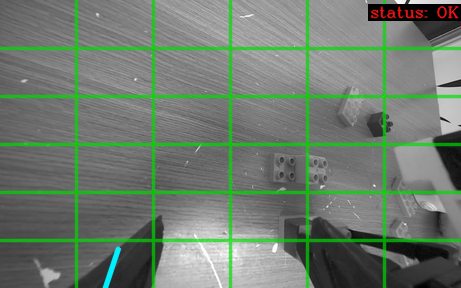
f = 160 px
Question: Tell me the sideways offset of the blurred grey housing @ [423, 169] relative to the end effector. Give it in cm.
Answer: Roughly 11.5 centimeters right for the blurred grey housing @ [423, 169].

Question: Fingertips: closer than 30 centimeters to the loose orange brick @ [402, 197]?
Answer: no

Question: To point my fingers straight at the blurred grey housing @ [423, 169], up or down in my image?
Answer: Needs to go up.

